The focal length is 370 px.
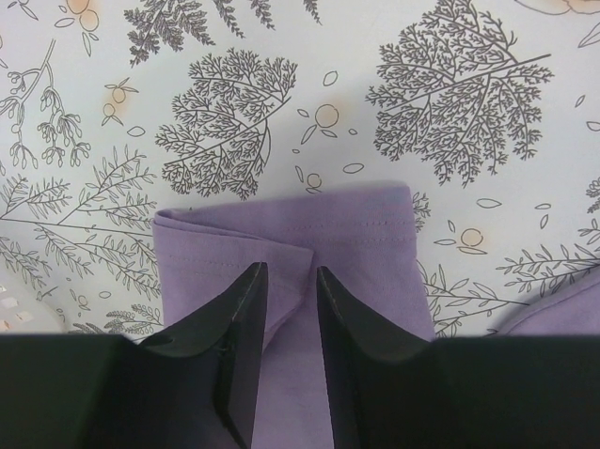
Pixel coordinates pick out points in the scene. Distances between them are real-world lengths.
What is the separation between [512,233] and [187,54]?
0.478 feet

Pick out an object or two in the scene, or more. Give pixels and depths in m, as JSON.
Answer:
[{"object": "flowered tablecloth", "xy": [450, 55], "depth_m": 0.128}]

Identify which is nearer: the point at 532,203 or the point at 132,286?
the point at 532,203

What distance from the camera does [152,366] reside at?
0.041 m

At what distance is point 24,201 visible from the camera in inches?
7.59

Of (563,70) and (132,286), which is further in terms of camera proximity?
(132,286)

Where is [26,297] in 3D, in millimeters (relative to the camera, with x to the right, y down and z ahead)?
(-148, 39, 193)

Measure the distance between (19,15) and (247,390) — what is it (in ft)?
0.642

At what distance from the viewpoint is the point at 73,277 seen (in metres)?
0.197

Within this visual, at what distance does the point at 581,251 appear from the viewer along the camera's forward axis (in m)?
0.132

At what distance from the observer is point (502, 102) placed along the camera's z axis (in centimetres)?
12.8

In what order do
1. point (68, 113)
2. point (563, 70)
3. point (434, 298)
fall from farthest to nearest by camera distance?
point (68, 113) → point (434, 298) → point (563, 70)

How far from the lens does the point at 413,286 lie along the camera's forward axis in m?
0.148

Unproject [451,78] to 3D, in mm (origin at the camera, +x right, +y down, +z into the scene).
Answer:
(53, -51, 130)

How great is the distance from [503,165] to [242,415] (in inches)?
4.65

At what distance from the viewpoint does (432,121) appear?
0.135m

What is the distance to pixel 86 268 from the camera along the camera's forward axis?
19.3 centimetres

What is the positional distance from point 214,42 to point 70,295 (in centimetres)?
15.6
